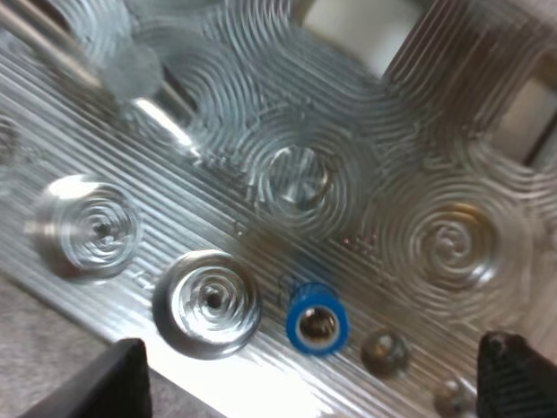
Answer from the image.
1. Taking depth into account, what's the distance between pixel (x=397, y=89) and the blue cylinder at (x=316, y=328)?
About 9.3 centimeters.
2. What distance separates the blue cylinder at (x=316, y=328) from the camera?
About 15.4 centimeters.
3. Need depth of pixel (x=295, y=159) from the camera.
About 19.5 centimeters.
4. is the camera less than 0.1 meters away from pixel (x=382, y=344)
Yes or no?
No.
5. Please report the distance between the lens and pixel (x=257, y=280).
About 19.5 centimeters.
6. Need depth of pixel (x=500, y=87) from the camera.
About 19.2 centimeters.
